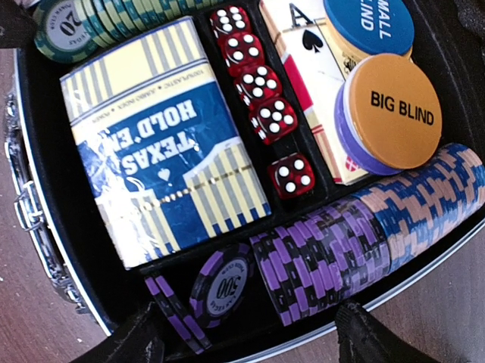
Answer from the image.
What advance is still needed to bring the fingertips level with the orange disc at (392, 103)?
Around 0.029 m forward.

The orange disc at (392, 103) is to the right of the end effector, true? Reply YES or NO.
YES

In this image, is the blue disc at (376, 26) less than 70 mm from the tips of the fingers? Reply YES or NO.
NO

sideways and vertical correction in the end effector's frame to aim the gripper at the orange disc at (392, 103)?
The gripper should go 0.056 m right and 0.079 m up.

